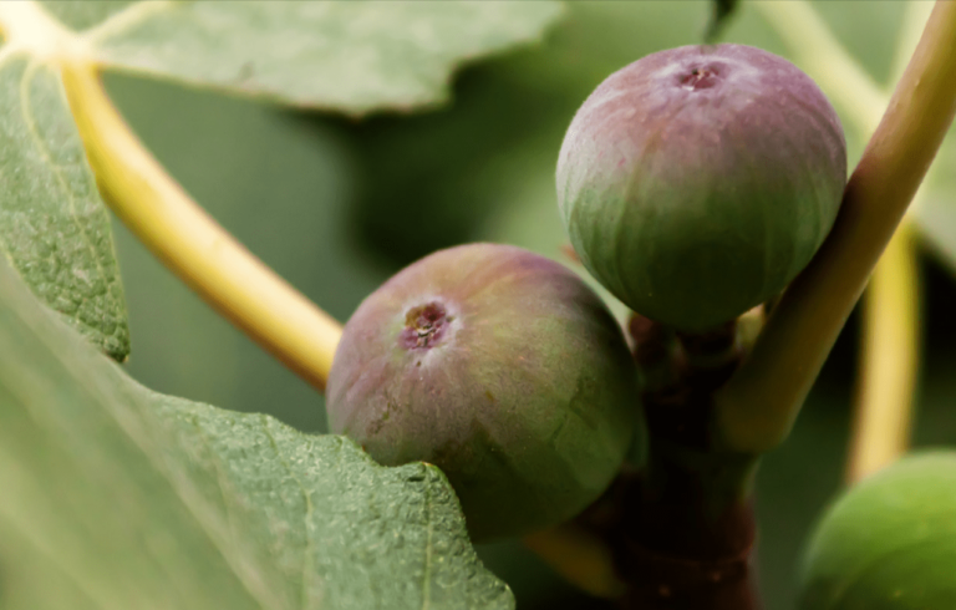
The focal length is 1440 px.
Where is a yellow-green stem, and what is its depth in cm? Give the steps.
Pixel: (196, 237)
Opposite edges: (61, 62), (328, 376)
Size in pixels = sqrt((328 - 61)**2 + (376 - 62)**2) = 412 px
Real size ~ 6.7 cm
Distance from the camera = focal length * real size / size in pixels = 1440 * 6.7 / 412 = 23.4 cm
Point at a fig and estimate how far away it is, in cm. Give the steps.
Pixel: (491, 384)
Opposite edges: (354, 314), (625, 453)
Size in pixels = sqrt((625 - 354)**2 + (453 - 314)**2) = 305 px
Real size ~ 3.9 cm
Distance from the camera = focal length * real size / size in pixels = 1440 * 3.9 / 305 = 18.4 cm
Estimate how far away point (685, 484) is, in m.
0.21
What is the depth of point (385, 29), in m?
0.29
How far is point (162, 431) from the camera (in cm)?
17.3
